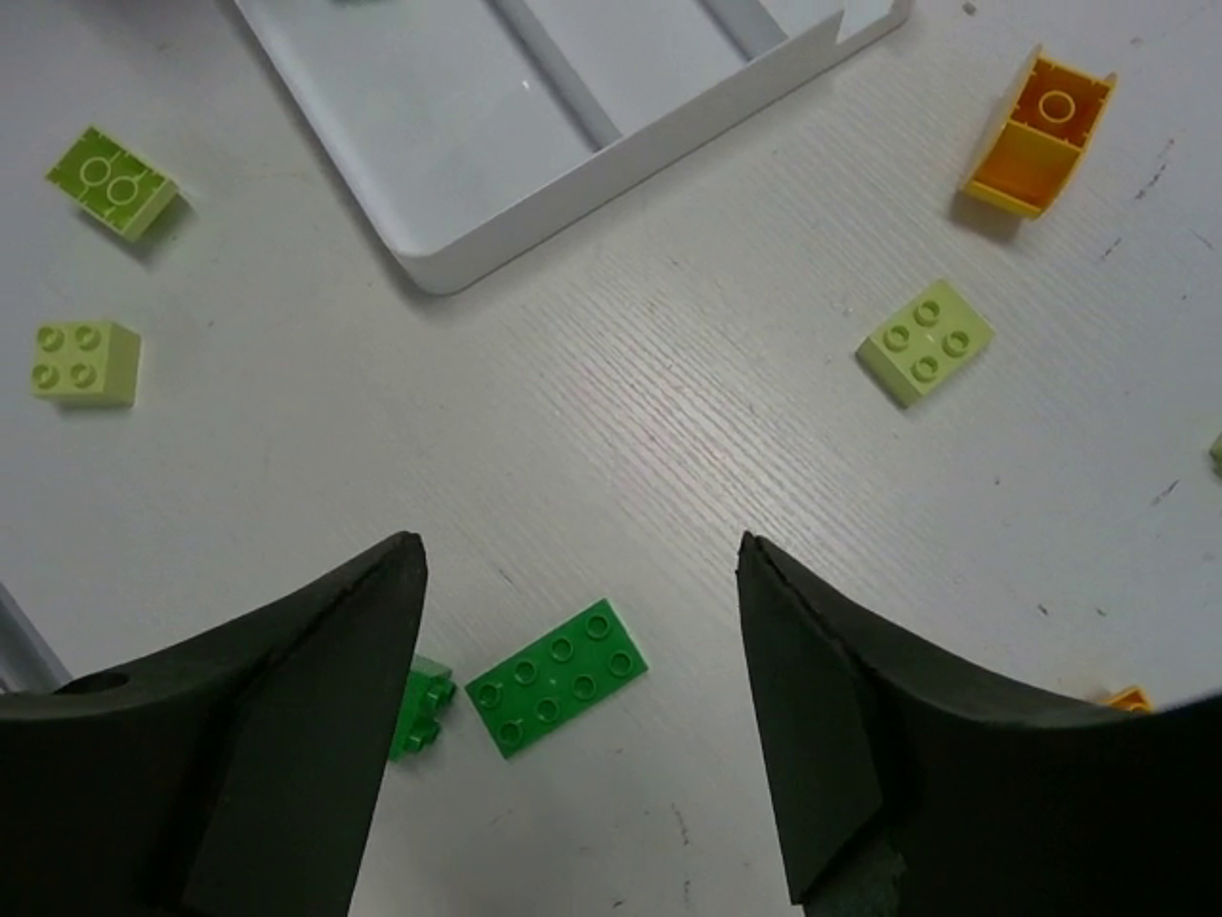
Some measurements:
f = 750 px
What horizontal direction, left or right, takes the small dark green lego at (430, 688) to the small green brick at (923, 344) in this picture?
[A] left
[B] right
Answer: [B]
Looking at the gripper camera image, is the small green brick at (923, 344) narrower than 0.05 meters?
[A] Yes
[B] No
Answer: [A]
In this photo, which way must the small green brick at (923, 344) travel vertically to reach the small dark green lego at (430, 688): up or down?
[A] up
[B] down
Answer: [B]
